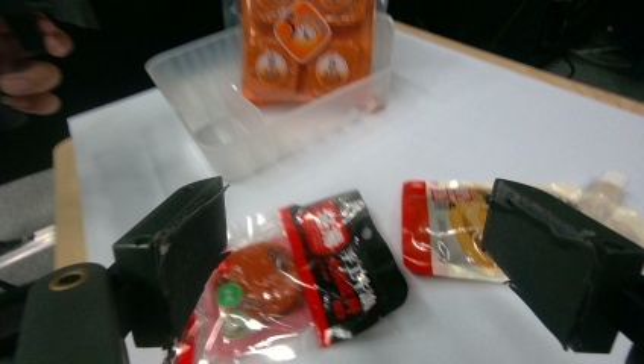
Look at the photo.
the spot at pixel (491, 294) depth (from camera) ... 216 millimetres
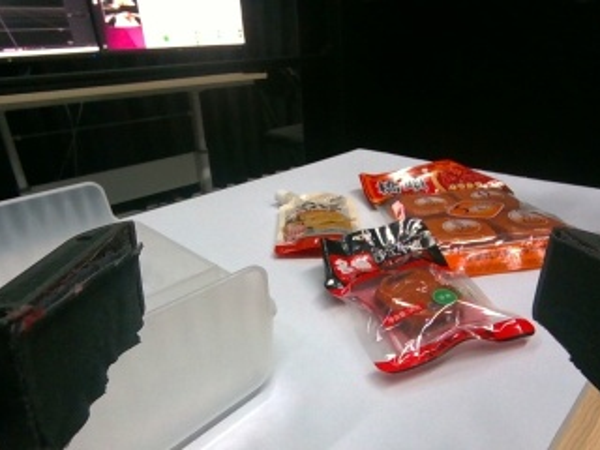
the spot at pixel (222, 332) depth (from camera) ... 207 millimetres
